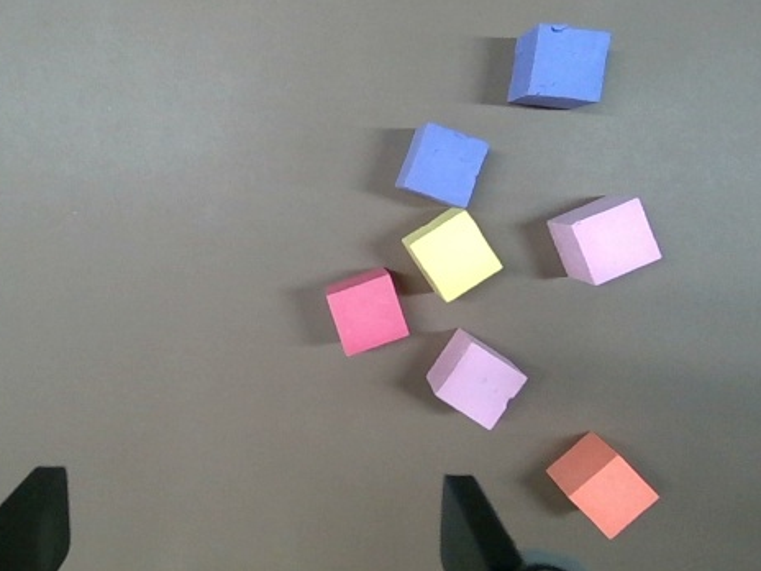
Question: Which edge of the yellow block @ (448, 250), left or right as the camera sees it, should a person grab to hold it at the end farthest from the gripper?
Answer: right

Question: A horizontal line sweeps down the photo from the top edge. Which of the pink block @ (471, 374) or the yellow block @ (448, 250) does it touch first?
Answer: the yellow block

